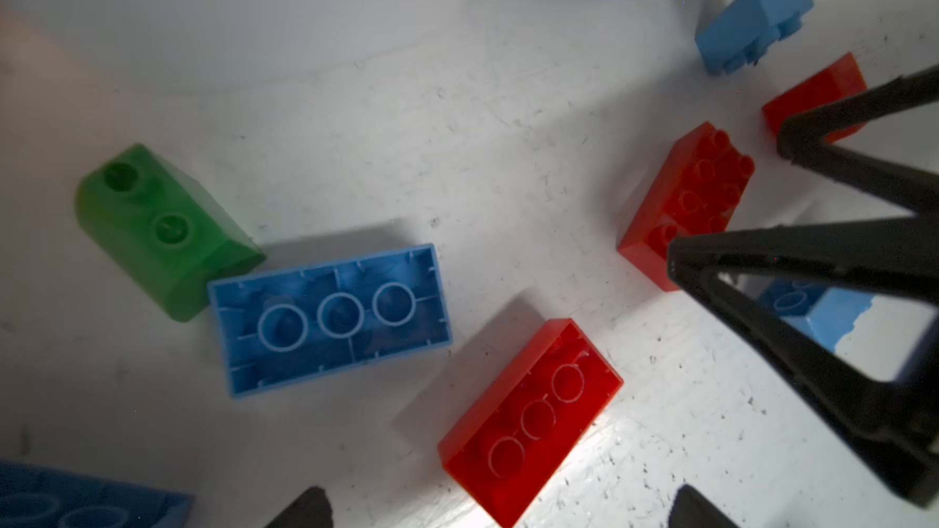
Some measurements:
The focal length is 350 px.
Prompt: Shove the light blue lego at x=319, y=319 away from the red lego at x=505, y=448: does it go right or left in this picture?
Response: left

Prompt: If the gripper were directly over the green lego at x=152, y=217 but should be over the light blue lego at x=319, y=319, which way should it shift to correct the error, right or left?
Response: right

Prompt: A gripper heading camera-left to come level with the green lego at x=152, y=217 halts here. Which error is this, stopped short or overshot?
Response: stopped short

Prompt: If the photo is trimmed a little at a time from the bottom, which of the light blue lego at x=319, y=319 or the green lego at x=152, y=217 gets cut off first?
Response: the light blue lego

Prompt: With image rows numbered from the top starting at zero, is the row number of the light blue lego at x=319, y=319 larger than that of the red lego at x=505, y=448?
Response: no

